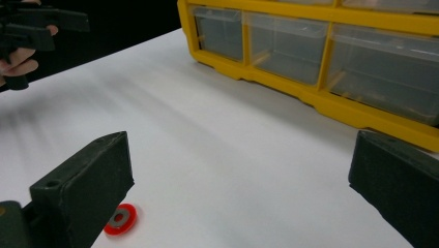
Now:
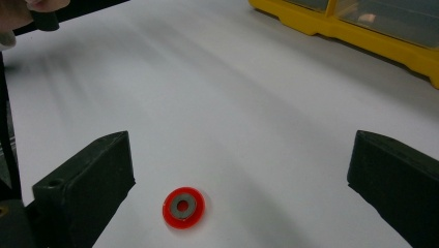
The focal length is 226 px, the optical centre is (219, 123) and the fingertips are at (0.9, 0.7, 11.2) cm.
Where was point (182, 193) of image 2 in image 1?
[120, 208]
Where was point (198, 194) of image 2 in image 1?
[132, 208]
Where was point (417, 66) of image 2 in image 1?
[305, 98]
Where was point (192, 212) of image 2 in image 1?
[125, 221]
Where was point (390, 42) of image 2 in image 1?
[286, 82]
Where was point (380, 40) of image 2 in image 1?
[280, 81]
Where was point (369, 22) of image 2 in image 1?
[272, 68]
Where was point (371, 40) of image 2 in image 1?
[275, 81]
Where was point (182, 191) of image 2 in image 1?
[120, 207]
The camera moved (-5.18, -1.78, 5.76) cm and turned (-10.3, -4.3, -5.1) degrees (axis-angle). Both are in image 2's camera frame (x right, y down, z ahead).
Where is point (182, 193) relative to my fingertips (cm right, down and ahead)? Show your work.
In image 1: (120, 208)
Lens distortion: small
With the camera's turn undone = (120, 208) rotated by (10.3, 4.3, 5.1) degrees = (139, 155)
Parallax in x = 139 - 182 = -43 px
Pixels from centre = 139 - 219 = -80 px
Depth = (focal length * move right - pixels from centre * move ahead) / parallax = (226 * (-5.18) - (-80) * 5.76) / (-43) = (-1170.68 - (-460.8)) / (-43) = -709.88 / (-43) = 16.5 cm
Right of the camera = (x - centre x) * depth / focal length = (182 - 219) * 16.5 / 226 = -2.7 cm
Down from the camera = (y - centre y) * depth / focal length = (193 - 123) * 16.5 / 226 = 5.1 cm
Offset = (right, down, depth) - fingertips = (-2.7, 5.1, 16.5) - (0.9, 0.7, 11.2) = (-3.6, 4.4, 5.3) cm
Is that point where the fingertips would close? no
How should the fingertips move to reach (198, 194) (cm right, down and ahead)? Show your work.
In image 1: (132, 208)
Lens distortion: small
With the camera's turn undone = (132, 208) rotated by (10.3, 4.3, 5.1) degrees = (149, 156)
Parallax in x = 149 - 198 = -49 px
Pixels from centre = 149 - 219 = -70 px
Depth = (focal length * move right - pixels from centre * move ahead) / parallax = (226 * (-5.18) - (-70) * 5.76) / (-49) = (-1170.68 - (-403.2)) / (-49) = -767.48 / (-49) = 15.7 cm
Right of the camera = (x - centre x) * depth / focal length = (198 - 219) * 15.7 / 226 = -1.5 cm
Down from the camera = (y - centre y) * depth / focal length = (194 - 123) * 15.7 / 226 = 4.9 cm
Offset = (right, down, depth) - fingertips = (-1.5, 4.9, 15.7) - (0.9, 0.7, 11.2) = (-2.4, 4.2, 4.5) cm
Is that point where the fingertips would close? no
